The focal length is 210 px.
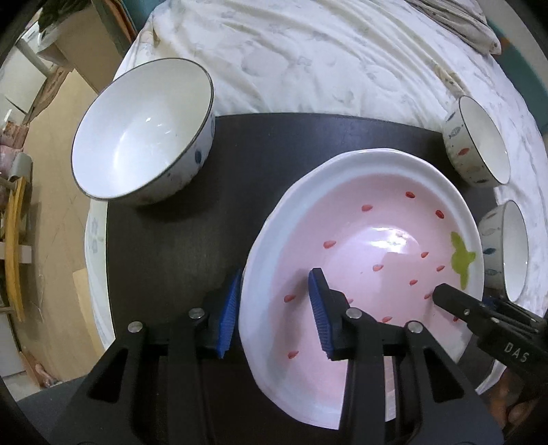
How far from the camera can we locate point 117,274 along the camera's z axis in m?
0.137

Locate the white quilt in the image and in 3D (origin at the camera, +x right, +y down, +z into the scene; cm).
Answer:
(308, 51), at (4.1, -20.4, 19.4)

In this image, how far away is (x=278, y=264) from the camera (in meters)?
0.111

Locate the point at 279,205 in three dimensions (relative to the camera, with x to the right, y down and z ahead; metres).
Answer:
(0.002, -0.008, 0.109)

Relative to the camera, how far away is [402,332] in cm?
6.6

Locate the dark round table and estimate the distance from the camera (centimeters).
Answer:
[240, 154], 16.2 centimeters

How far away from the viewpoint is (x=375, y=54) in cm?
20.7

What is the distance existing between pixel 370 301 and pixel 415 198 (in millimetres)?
83

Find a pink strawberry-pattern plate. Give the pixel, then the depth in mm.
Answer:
(370,240), 138 mm

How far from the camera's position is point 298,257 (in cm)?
11.9

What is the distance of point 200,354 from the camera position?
0.062 metres

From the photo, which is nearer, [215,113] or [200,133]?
[200,133]

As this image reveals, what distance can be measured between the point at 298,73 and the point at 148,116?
156 millimetres

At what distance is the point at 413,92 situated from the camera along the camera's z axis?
0.657ft

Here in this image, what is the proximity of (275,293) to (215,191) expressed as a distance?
89mm

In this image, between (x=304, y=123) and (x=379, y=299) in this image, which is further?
(x=304, y=123)

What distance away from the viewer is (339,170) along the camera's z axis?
0.118m

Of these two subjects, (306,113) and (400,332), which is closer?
(400,332)

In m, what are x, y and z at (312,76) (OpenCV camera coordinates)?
(0.040, -0.154, 0.186)

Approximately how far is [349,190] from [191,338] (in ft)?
0.379

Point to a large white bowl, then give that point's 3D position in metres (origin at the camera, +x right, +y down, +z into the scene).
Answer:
(144, 130), at (-0.111, -0.075, 0.142)
